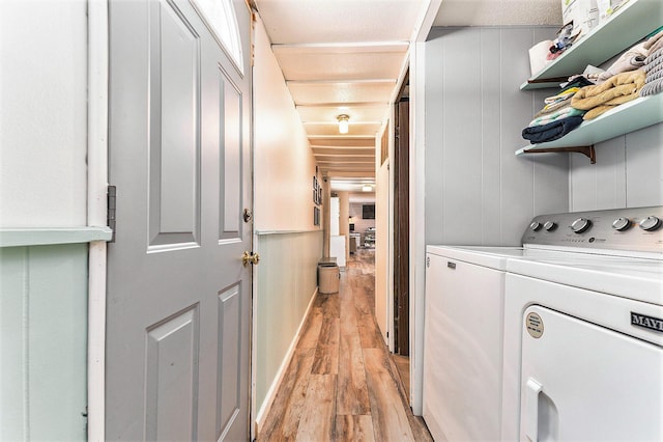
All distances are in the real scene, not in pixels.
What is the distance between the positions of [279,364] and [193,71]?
176 cm

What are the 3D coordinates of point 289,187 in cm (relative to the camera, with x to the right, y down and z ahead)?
(-37, -30, 237)

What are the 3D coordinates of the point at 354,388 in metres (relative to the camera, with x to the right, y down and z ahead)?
(0.15, 1.09, 1.74)

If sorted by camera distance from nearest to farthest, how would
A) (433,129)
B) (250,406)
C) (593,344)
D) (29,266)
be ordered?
(29,266)
(593,344)
(250,406)
(433,129)

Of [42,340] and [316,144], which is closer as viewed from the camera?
[42,340]

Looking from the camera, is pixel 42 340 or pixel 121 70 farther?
pixel 121 70

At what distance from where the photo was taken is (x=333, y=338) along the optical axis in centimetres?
254

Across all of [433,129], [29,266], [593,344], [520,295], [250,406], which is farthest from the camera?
[433,129]

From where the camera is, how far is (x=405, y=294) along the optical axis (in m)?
2.26

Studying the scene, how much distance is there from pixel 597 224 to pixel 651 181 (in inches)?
12.4

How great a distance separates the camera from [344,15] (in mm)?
1477

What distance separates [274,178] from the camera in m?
1.79

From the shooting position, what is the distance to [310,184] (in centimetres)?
383

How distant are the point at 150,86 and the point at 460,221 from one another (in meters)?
1.51

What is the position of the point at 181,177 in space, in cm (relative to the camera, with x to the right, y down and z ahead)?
(-44, -13, 77)

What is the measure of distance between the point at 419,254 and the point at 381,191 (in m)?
1.34

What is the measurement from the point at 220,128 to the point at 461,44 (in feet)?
4.79

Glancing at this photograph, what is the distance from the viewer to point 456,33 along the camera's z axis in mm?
1542

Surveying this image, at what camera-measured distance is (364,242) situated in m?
12.9

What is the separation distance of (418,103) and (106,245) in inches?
62.4

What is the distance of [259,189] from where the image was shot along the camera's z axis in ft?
4.74

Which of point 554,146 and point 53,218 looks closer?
point 53,218

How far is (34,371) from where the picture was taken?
0.42 meters
